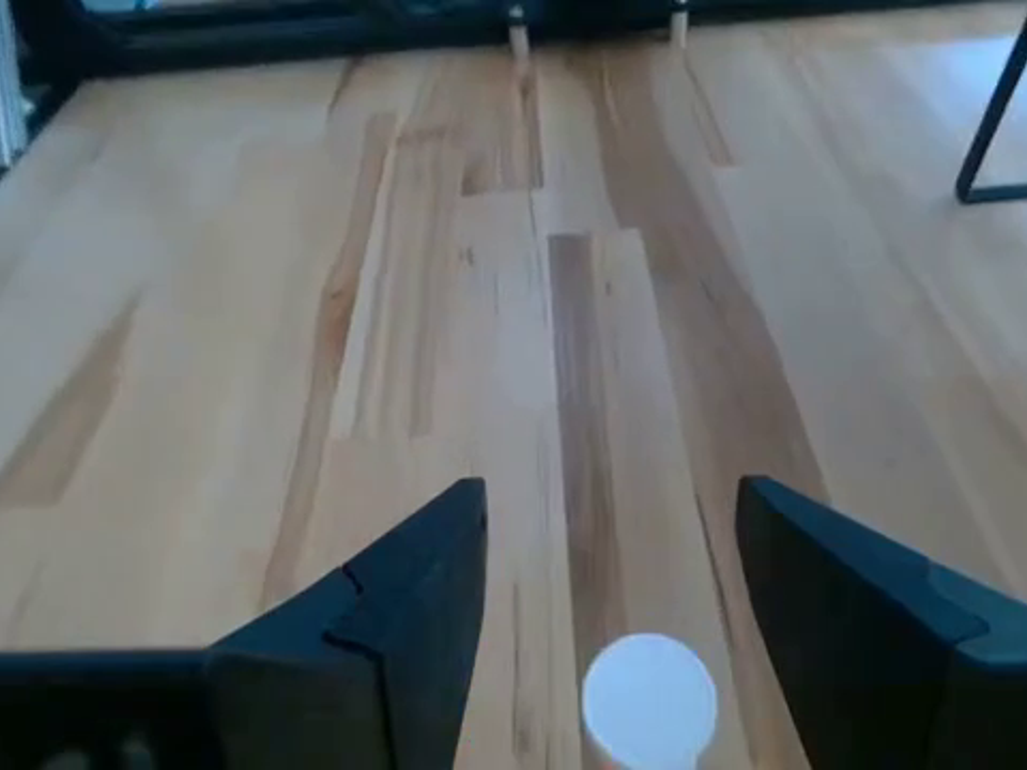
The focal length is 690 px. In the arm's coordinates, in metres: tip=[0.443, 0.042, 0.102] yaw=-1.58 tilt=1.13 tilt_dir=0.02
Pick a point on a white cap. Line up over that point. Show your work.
White cap: at (651, 698)
Going straight down, the gripper lands at: (623, 625)
Error right in the picture ≈ 0.004 m
Error up in the picture ≈ -0.015 m
Picture right, in the arm's axes = (cos(yaw), sin(yaw)) = (cos(-1.58), sin(-1.58)) = (-0.009, -1.000)
Picture up, in the arm's axes = (-sin(yaw), cos(yaw)) = (1.000, -0.009)
Move = error right × picture right + error up × picture up = 0.004 × (-0.009, -1.000) + (-0.015) × (1.000, -0.009) = (-0.015, -0.004) m
New position = tip + move = (0.443, 0.042) + (-0.015, -0.004) = (0.428, 0.038) m
Length of the move = √((-0.015)² + (-0.004)²) = 0.016 m
Lined up to begin with (within 0.02 m)? 0.016 < 0.02, so yes
